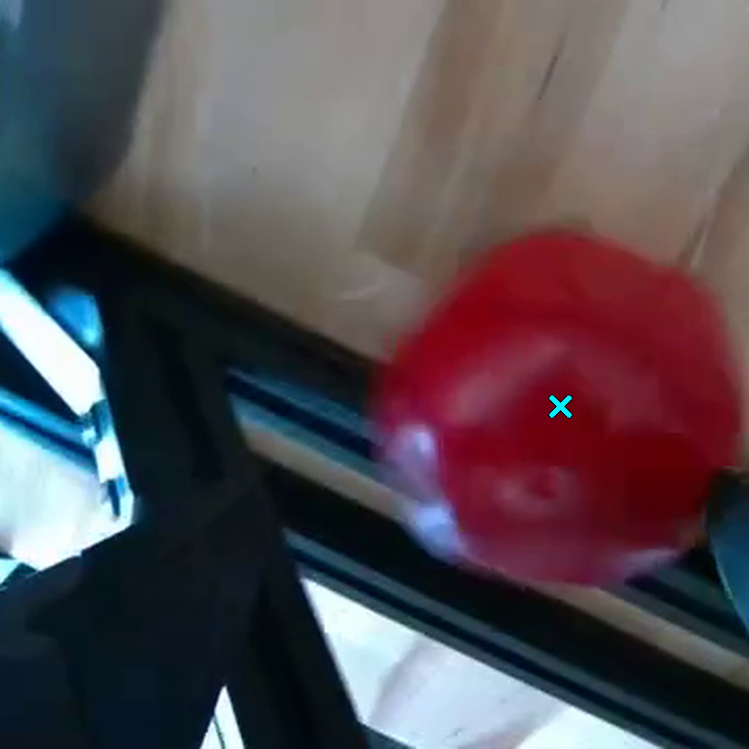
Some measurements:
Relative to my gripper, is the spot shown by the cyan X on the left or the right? Right.
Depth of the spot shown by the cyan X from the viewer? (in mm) Around 117 mm.
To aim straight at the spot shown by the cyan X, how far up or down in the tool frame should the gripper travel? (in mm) 11 mm up.
